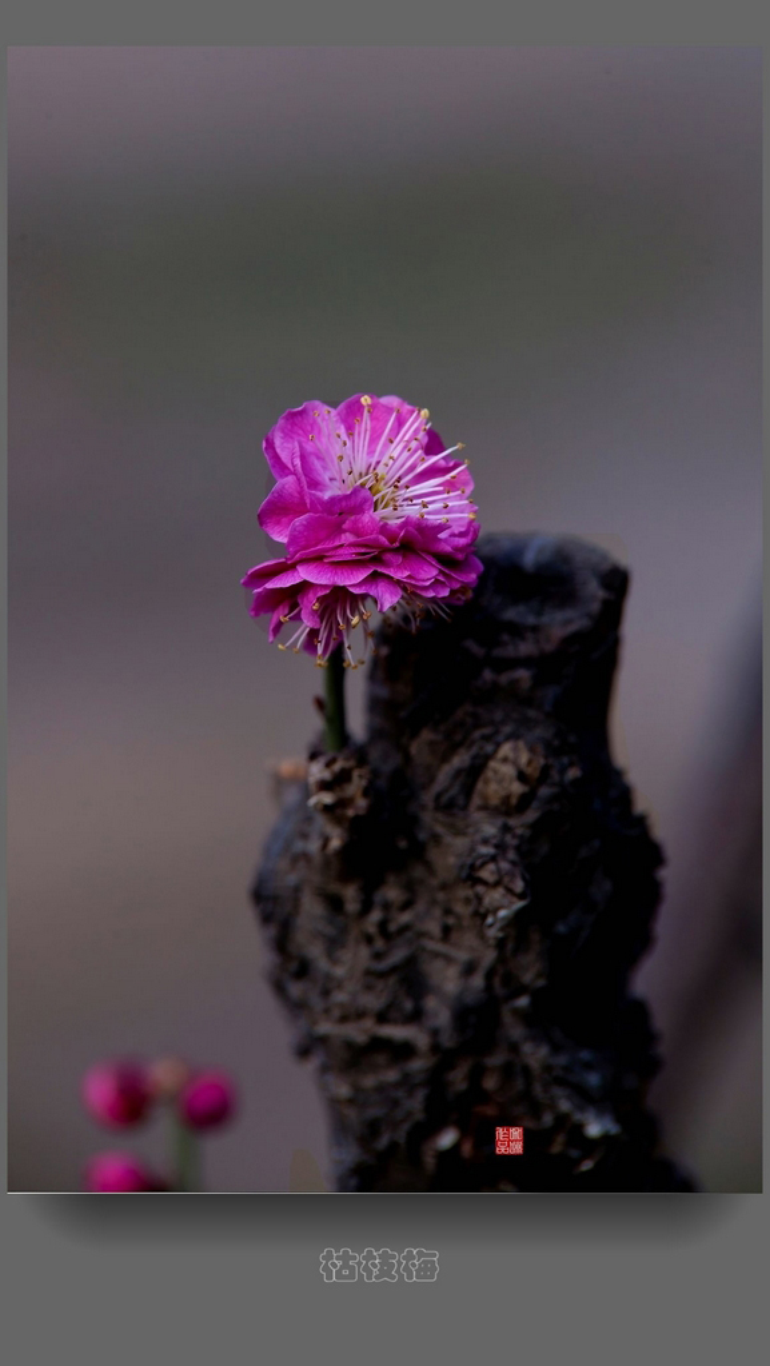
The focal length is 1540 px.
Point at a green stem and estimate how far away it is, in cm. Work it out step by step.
Location: (334, 702)
Endpoints: (334, 753), (338, 644)
Size in pixels = sqrt((338 - 334)^2 + (753 - 644)^2) = 109 px
True size: about 1.2 cm
Distance = focal length * true size / size in pixels = 1540 * 1.2 / 109 = 17.0 cm
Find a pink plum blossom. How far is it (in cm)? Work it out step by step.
Location: (360, 522)
Endpoints: (316, 662), (401, 399)
Size in pixels = sqrt((401 - 316)^2 + (662 - 399)^2) = 276 px
True size: about 2.8 cm
Distance = focal length * true size / size in pixels = 1540 * 2.8 / 276 = 15.6 cm
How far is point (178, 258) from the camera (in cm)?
19.1
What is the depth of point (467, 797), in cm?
16.8
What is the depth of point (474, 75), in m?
0.188
